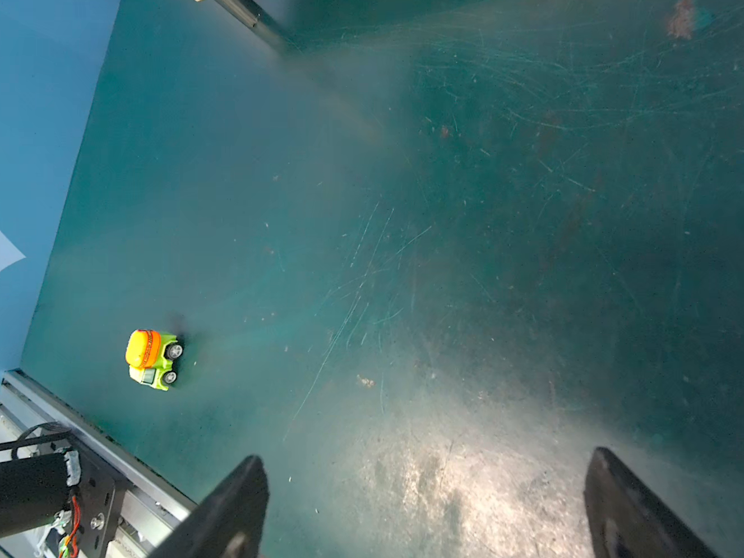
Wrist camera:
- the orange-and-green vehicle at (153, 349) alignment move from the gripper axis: 23.0 centimetres to the left; 13.2 centimetres down
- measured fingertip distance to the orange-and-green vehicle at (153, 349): 33.6 centimetres
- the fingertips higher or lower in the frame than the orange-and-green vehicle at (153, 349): lower
